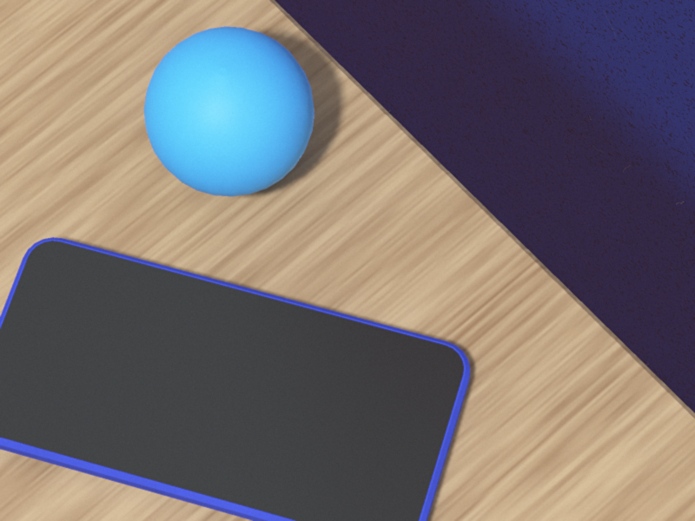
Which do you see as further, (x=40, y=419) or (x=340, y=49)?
(x=340, y=49)

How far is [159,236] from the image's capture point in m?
0.837

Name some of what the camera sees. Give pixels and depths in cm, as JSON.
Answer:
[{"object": "ball", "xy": [228, 111], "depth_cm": 79.5}]

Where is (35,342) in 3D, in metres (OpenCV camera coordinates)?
(-0.103, 0.027, 0.814)

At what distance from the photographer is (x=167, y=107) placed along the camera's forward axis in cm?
80.3

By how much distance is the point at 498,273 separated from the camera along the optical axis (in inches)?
32.58

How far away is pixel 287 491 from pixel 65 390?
0.082 metres

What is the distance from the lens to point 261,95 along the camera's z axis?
79.8cm

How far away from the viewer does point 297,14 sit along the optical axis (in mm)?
1712

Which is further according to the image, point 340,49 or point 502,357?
point 340,49

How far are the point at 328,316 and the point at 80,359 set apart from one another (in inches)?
3.27

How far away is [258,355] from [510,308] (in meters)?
0.086

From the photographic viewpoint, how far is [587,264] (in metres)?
1.575

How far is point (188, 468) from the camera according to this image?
2.608ft

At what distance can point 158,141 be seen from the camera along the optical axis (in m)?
0.810

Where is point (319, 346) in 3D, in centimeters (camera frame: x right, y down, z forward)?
(-0.9, 2.8, 81.0)

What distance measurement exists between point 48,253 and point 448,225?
5.33 inches

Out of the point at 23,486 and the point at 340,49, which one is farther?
the point at 340,49
